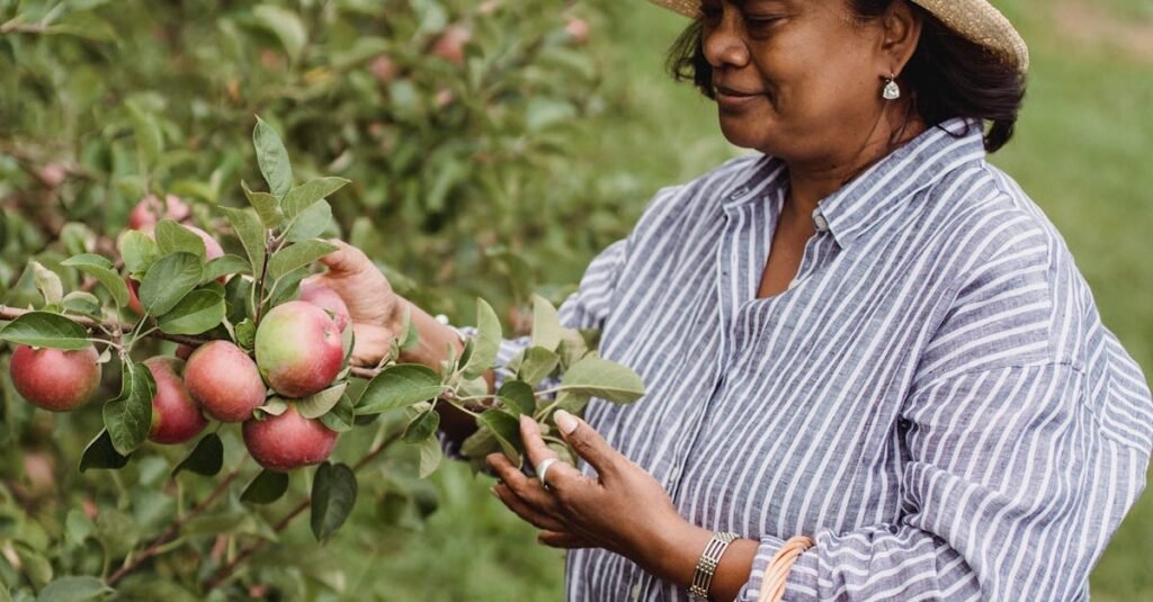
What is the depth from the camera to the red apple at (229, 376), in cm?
126.0
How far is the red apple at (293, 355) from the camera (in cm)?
126.7
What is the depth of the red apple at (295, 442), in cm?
134.2
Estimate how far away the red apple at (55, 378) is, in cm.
126.1
